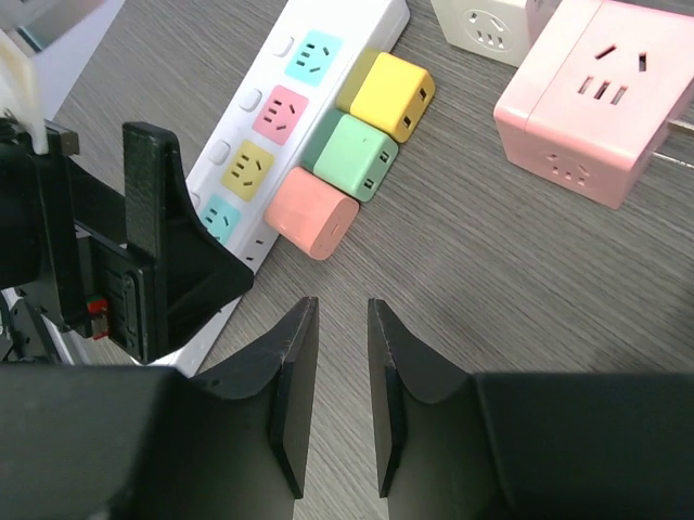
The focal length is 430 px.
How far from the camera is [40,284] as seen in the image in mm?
177

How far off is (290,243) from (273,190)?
4.0 centimetres

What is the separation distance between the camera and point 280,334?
10.7 cm

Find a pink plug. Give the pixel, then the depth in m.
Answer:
[316, 211], 0.248 m

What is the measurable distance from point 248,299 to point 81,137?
0.293 meters

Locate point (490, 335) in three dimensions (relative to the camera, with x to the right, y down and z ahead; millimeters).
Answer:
(73, 39, 218)

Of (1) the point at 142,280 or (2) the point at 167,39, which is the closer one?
(1) the point at 142,280

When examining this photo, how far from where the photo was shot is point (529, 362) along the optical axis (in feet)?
0.680

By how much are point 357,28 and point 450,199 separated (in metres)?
0.120

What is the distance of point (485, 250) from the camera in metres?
0.227

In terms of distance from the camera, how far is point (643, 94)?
15.1 cm

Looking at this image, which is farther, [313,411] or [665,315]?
[313,411]

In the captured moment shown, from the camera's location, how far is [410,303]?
0.790ft

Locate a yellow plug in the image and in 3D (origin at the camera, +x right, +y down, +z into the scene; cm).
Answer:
(390,91), at (2.4, -9.5, 24.0)

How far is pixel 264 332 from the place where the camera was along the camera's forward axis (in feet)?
0.931

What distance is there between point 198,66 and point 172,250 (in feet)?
0.820

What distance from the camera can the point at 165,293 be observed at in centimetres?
17.6

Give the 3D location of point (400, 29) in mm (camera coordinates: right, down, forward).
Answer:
(34, -149, 273)

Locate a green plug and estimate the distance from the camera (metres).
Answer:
(352, 155), 0.244 metres

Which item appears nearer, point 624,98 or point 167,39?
point 624,98
